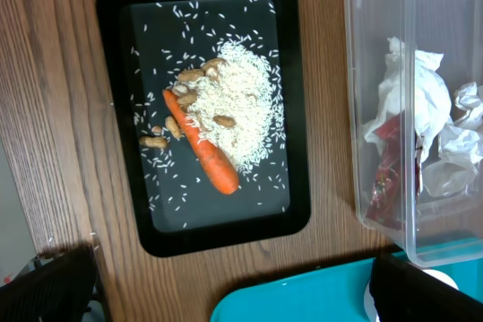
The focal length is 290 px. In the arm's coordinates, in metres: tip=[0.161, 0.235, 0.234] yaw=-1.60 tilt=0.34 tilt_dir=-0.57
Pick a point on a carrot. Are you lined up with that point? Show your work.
Carrot: at (219, 170)
Spot straight below the gripper: (195, 157)
Error right in the image ≈ 0.025 m
Error up in the image ≈ -0.011 m
Image right, in the arm's axes = (cos(yaw), sin(yaw)) = (cos(-1.60), sin(-1.60)) = (-0.029, -1.000)
Image up, in the arm's axes = (-sin(yaw), cos(yaw)) = (1.000, -0.029)
Move = error right * image right + error up * image up = 0.025 * (-0.029, -1.000) + (-0.011) * (1.000, -0.029) = (-0.012, -0.025) m
New position = tip + move = (0.161, 0.235) + (-0.012, -0.025) = (0.149, 0.210) m
Length of the move = sqrt((-0.012)^2 + (-0.025)^2) = 0.028 m
Lined up (within 0.02 m)? 0.028 >= 0.02, so no
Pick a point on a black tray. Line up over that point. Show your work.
Black tray: at (218, 220)
Spot straight below the gripper: (195, 157)
Error right in the image ≈ 0.026 m
Error up in the image ≈ -0.076 m
Image right, in the arm's axes = (cos(yaw), sin(yaw)) = (cos(-1.60), sin(-1.60)) = (-0.029, -1.000)
Image up, in the arm's axes = (-sin(yaw), cos(yaw)) = (1.000, -0.029)
Move = error right * image right + error up * image up = 0.026 * (-0.029, -1.000) + (-0.076) * (1.000, -0.029) = (-0.077, -0.024) m
New position = tip + move = (0.161, 0.235) + (-0.077, -0.024) = (0.084, 0.211) m
Length of the move = sqrt((-0.077)^2 + (-0.024)^2) = 0.081 m
Lined up to begin with (within 0.02 m)? 0.081 >= 0.02, so no
